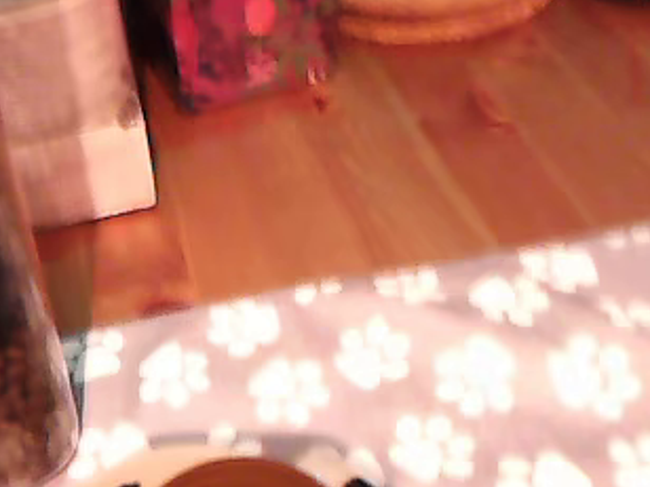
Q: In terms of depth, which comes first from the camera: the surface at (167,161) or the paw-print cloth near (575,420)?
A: paw-print cloth near (575,420)
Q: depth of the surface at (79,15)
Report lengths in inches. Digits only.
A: 16.1
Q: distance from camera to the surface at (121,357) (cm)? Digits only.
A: 39.3
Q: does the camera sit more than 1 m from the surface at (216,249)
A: no
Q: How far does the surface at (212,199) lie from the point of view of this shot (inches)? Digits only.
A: 18.9
